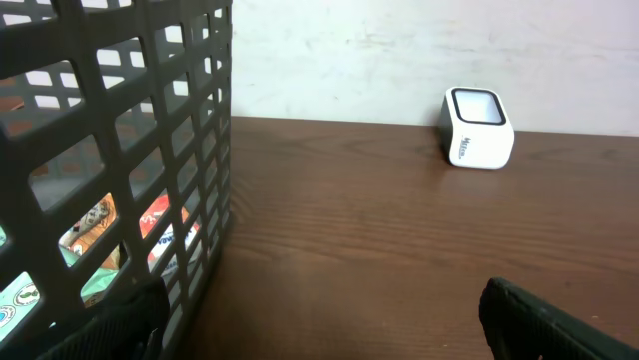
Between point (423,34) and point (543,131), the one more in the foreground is point (423,34).
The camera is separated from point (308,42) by 55.0 centimeters.
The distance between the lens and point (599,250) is 35.2 centimeters.
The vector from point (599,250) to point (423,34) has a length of 39.5 centimeters.
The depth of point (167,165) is 16.9 centimeters.
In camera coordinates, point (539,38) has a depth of 53.7 centimeters.
